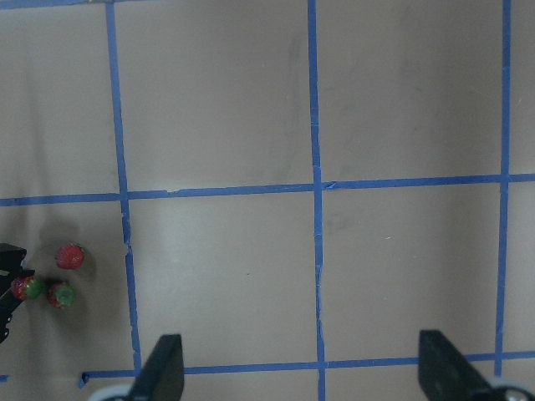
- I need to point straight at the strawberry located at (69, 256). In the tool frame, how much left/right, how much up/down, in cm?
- Move 25.4 centimeters left and 3.9 centimeters down.
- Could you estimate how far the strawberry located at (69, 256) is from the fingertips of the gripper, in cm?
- It measures 39.3 centimeters.
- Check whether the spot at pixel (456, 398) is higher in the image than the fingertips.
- No.
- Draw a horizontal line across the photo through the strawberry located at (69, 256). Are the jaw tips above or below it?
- The jaw tips appear below the strawberry located at (69, 256) in the photo.
